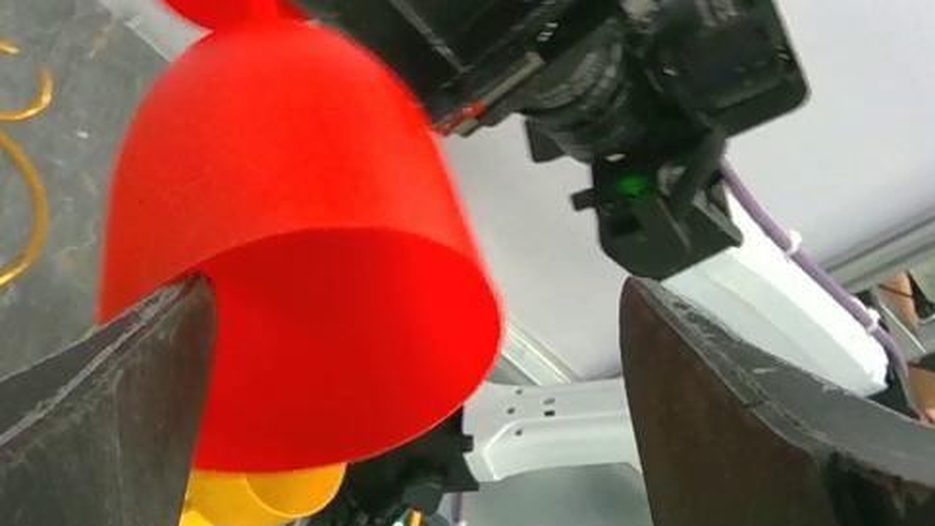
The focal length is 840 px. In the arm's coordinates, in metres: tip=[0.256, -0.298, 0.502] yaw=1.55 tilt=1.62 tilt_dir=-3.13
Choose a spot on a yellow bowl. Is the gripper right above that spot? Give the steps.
Yellow bowl: at (249, 503)
Spot straight below the gripper: (285, 391)
Offset right in the image ≈ 0.146 m (as if seen from straight overhead; perspective puts the point's pixel left of the landing spot)
Offset up in the image ≈ 0.109 m (as if seen from straight overhead; perspective puts the point's pixel below the landing spot)
Image right, in the arm's axes = (cos(yaw), sin(yaw)) = (cos(1.55), sin(1.55)) = (0.021, 1.000)
Image up, in the arm's axes = (-sin(yaw), cos(yaw)) = (-1.000, 0.021)
Move = offset right * image right + offset up * image up = 0.146 * (0.021, 1.000) + 0.109 * (-1.000, 0.021) = (-0.106, 0.148) m
Target = tip + move = (0.256, -0.298) + (-0.106, 0.148) = (0.150, -0.150) m
Distance to move = sqrt((-0.106)^2 + 0.148^2) = 0.182 m
Lined up (within 0.02 m)? 0.182 >= 0.02, so no
